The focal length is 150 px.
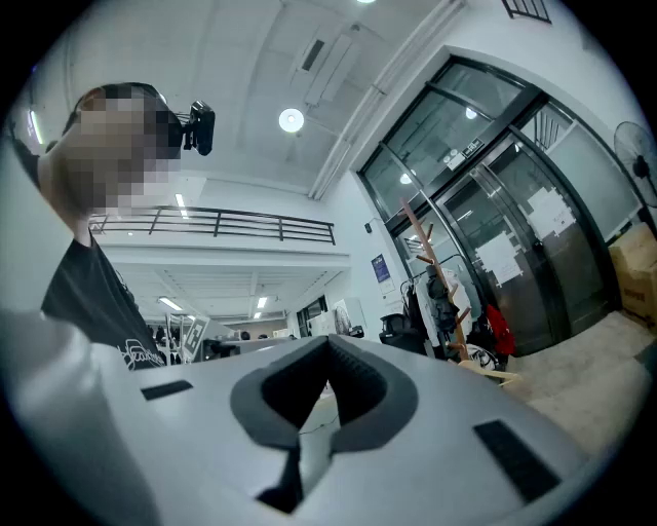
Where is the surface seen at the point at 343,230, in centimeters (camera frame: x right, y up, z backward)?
(33.4, 69.8, -350.4)

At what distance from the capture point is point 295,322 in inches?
252.12

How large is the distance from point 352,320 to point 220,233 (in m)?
2.91

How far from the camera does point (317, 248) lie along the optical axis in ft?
10.00

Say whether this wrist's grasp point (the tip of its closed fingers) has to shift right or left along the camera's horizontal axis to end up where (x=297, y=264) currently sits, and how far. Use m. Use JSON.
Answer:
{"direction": "left", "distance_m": 0.559}

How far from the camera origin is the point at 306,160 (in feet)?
11.49

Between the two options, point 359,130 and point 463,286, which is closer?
point 463,286

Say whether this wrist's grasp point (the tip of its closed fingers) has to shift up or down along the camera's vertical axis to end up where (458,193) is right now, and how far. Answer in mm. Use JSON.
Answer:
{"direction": "up", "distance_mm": 985}

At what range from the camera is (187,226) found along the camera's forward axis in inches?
88.37

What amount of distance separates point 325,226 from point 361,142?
211.9cm

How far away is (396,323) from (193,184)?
4.80m

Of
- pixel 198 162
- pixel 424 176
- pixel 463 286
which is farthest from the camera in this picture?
pixel 198 162

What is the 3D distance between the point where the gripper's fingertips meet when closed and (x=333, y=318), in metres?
3.27

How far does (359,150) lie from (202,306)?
6.42 meters

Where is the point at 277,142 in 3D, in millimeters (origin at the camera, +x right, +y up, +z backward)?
(-1167, 2712, -2940)

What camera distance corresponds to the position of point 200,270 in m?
2.10

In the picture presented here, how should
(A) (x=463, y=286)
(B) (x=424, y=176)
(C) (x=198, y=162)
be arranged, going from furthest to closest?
(C) (x=198, y=162), (B) (x=424, y=176), (A) (x=463, y=286)

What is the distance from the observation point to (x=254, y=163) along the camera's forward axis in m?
3.20

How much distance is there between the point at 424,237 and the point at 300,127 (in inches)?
137.57

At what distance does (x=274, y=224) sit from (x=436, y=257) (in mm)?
3006

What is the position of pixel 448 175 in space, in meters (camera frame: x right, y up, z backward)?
(1.686, 1.215, -1.707)

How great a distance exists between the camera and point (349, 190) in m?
3.30

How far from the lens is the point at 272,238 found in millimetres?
2931

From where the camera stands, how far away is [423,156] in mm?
2135

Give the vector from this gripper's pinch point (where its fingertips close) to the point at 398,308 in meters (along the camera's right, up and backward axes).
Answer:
(1.095, -0.690, -2.131)

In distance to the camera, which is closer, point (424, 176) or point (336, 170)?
point (424, 176)

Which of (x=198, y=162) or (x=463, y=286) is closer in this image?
(x=463, y=286)
